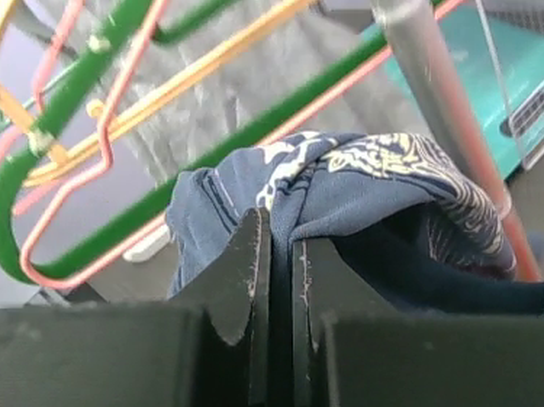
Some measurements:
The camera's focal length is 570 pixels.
Nearer to camera: the spot at (543,219), or the spot at (337,261)? Use a full sentence.
Of the spot at (543,219) and the spot at (337,261), the one in front from the camera's view is the spot at (337,261).

Nearer to camera: the spot at (538,16), or the spot at (527,183)? Use a full sentence.
Of the spot at (538,16) and the spot at (527,183), the one in front from the camera's view is the spot at (527,183).

Nearer to camera: the spot at (437,123), or the spot at (253,76)? Use a full sentence.
Of the spot at (437,123) and the spot at (253,76), the one in front from the camera's view is the spot at (437,123).

How far is the spot at (538,16) from the spot at (253,76)? Round it. Use a full sentence.
The distance from the spot at (538,16) to the spot at (253,76) is 45 centimeters.

Give me the range from the camera to the spot at (424,65). Round it. Use a full sentence.
The camera sees the spot at (424,65) at a depth of 23 centimeters.

how far is the spot at (543,219) from the spot at (437,123) in real life
Round it. Use a full sentence.
Measured in 3D, the distance from the spot at (437,123) to the spot at (543,219) is 38 centimeters.

